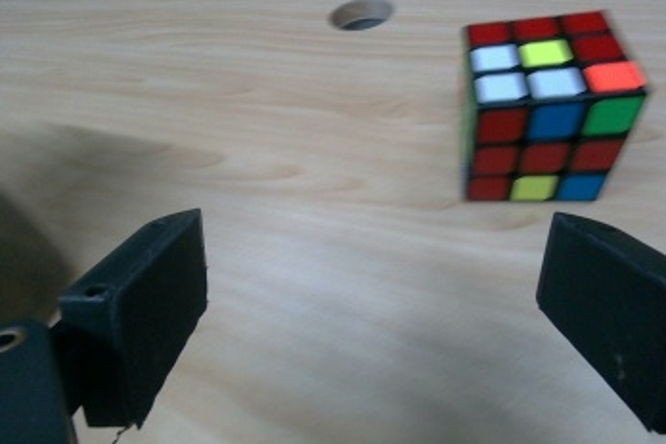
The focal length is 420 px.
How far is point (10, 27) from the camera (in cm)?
44.6
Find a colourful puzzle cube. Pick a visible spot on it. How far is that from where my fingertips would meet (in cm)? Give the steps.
Where the fingertips would meet: at (363, 238), depth ≈ 11.2 cm
Colourful puzzle cube: at (555, 92), depth ≈ 14.3 cm
Ahead = object depth − fingertip depth = 14.3 − 11.2 = 3.1 cm
Right of the fingertips ≈ 6.9 cm
Down from the fingertips ≈ -4.9 cm
Total distance = √(ahead² + right² + down²) = √(3.1² + 6.9² + (-4.9)²) = 9.0 cm
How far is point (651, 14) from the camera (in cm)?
25.0
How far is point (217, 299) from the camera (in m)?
0.183
